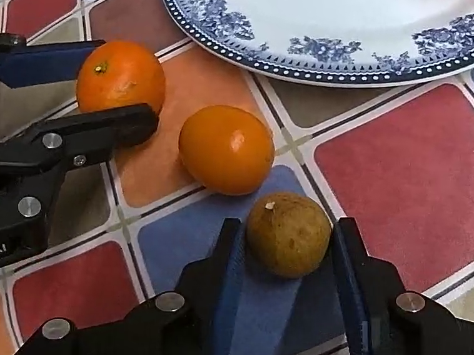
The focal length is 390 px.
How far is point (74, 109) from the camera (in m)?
0.176
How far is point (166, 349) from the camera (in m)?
0.067
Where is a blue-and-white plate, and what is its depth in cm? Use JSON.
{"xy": [371, 21], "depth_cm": 16.9}
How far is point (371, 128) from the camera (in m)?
0.148
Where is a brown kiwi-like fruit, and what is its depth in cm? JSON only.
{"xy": [287, 232], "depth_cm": 11.1}
